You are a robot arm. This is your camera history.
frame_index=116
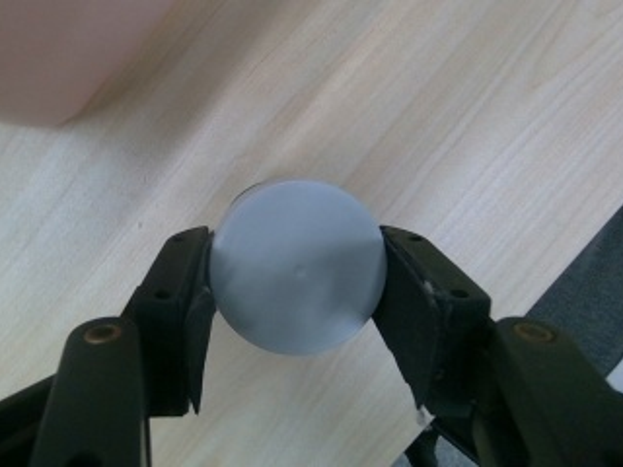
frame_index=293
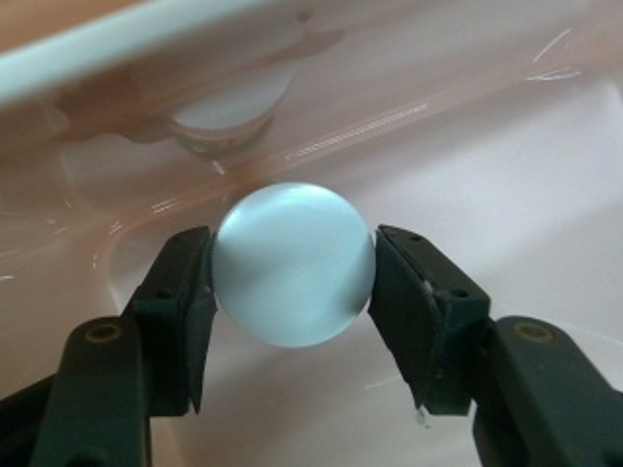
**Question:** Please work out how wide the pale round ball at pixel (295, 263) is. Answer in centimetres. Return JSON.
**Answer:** {"value_cm": 3.7}

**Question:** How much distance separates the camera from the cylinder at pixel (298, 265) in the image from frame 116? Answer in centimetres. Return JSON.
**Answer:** {"value_cm": 9.4}

